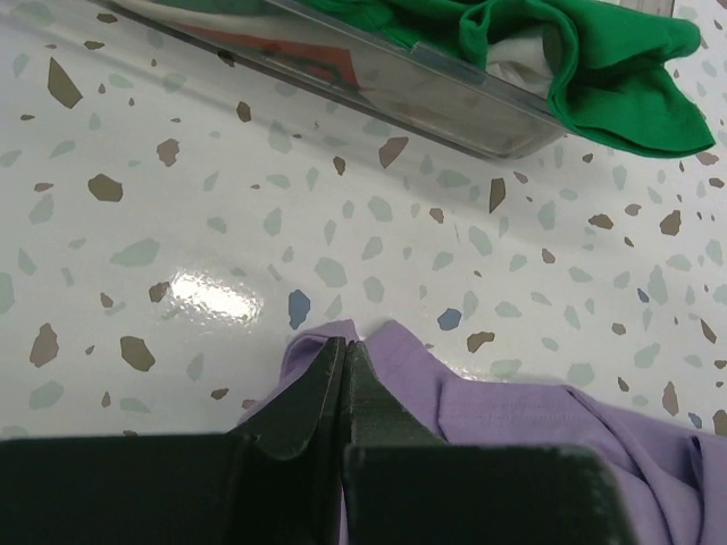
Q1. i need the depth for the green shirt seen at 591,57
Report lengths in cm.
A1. Maybe 17 centimetres.

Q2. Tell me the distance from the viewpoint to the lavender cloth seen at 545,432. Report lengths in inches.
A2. Depth: 9 inches.

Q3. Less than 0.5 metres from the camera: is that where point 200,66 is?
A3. Yes

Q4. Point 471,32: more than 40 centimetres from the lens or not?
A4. No

